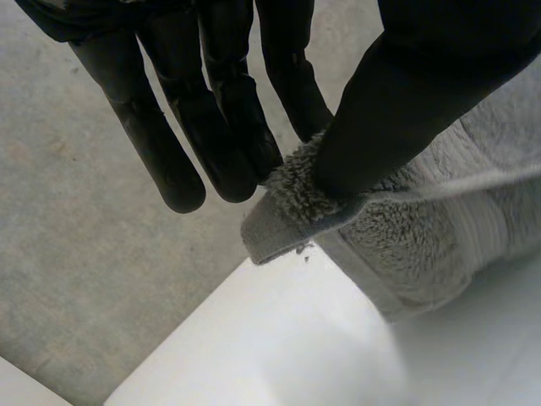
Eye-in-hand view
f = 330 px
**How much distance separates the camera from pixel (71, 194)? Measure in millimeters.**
602 mm, roughly.

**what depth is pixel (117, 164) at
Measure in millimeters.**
627 mm.

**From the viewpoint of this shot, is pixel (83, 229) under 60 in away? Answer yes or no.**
yes

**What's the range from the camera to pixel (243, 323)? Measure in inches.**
Its depth is about 20.7 in.

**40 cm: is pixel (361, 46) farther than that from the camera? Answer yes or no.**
yes

